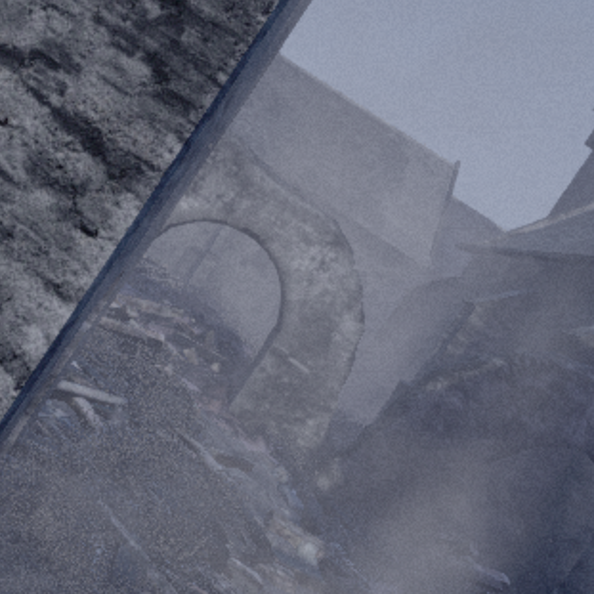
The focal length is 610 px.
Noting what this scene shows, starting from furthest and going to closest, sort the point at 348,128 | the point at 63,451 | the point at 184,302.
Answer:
the point at 348,128 > the point at 184,302 > the point at 63,451

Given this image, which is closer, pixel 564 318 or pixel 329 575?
pixel 329 575

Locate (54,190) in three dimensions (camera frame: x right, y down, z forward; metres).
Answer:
(-0.95, -0.42, 2.25)

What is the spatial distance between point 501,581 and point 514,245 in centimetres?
1224

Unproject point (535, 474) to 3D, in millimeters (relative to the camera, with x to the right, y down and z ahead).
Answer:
(4485, 3333, 13942)

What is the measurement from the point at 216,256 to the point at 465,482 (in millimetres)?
18887

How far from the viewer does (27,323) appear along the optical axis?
230 cm

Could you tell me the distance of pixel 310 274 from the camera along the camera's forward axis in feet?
36.6

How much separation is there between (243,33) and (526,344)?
16.3 m

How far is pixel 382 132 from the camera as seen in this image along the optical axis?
3380cm

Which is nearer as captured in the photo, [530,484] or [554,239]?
[530,484]

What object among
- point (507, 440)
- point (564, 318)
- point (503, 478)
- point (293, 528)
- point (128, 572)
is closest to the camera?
point (128, 572)

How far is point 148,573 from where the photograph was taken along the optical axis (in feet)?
15.2

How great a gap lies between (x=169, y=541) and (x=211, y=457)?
2.96 meters

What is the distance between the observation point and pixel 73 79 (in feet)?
7.24

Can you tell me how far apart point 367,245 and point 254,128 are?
308 inches

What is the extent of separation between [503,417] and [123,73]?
9406 mm

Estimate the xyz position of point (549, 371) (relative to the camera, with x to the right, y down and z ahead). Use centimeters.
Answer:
(368, 101, 1055)

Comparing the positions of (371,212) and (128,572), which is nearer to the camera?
(128,572)

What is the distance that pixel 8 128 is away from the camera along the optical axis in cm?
218

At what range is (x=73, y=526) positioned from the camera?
4.09m

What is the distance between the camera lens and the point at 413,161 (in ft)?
111

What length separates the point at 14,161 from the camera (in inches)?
86.8
